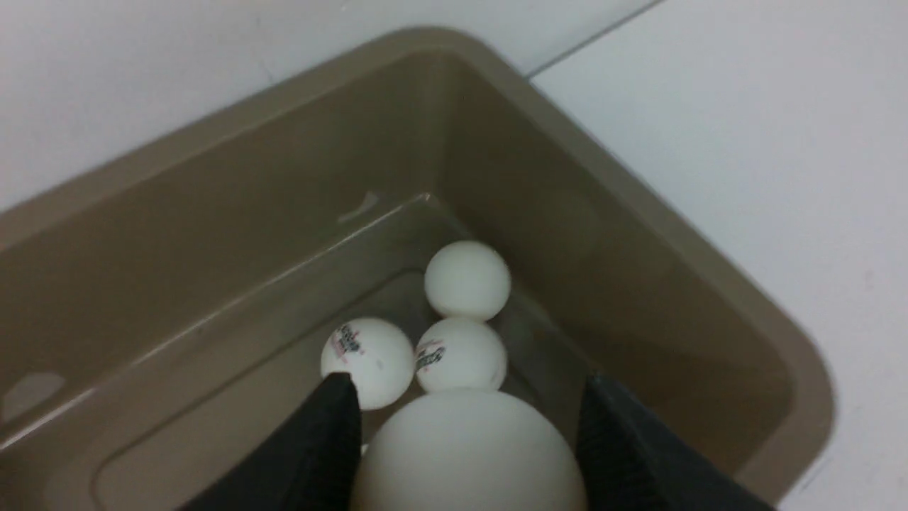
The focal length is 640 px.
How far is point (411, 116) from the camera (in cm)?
29.3
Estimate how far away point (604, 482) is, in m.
0.10
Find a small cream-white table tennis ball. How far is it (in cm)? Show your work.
Position in the image: (468, 453)
Endpoints: (367, 450), (570, 450)
Apparent span = 570 − 367 = 203 px
Physical span ≈ 3.3 cm
Distance from the camera = focal length × physical span ÷ apparent span = 640 × 3.3 ÷ 203 = 10.4 cm
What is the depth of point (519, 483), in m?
0.09
